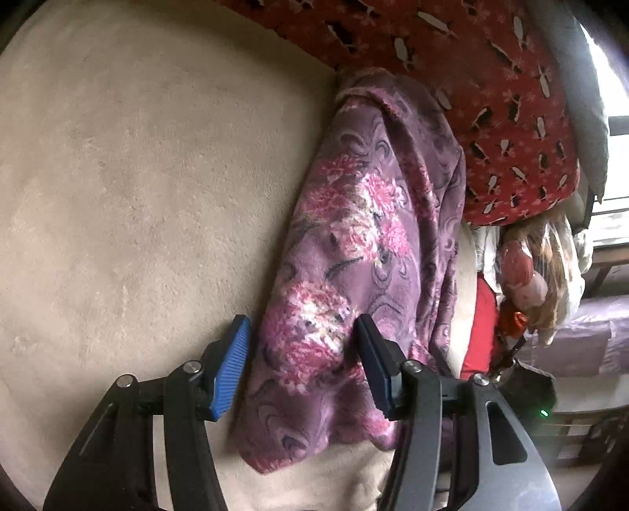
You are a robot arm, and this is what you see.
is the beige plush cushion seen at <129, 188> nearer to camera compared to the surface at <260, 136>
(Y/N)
Y

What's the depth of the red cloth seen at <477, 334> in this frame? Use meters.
I'd estimate 0.515 m.

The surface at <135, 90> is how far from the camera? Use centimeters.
It's roughly 9.7 cm from the lens.

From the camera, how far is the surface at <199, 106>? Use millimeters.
Close to 126 mm.

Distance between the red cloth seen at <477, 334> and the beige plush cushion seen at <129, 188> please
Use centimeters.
Best guess: 73.9 cm.

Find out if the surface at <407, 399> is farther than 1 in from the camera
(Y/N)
Y

